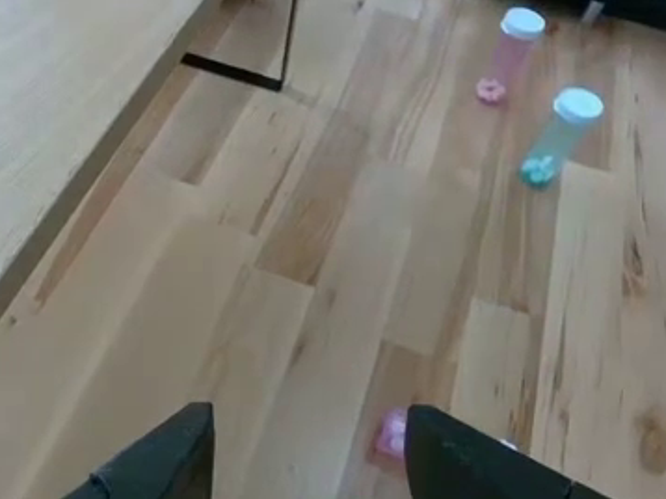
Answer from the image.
In the image, to move the pink bottle at x=519, y=23 to the white cap at x=579, y=107, is the direction down or up? Return JSON.
Answer: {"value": "down"}
Tell me if the fingertips are on the left or right side of the pink bottle at x=519, y=23 as seen in the image. Return JSON.
Answer: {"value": "left"}
hand left of the white cap at x=579, y=107? Return JSON.
Answer: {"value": true}
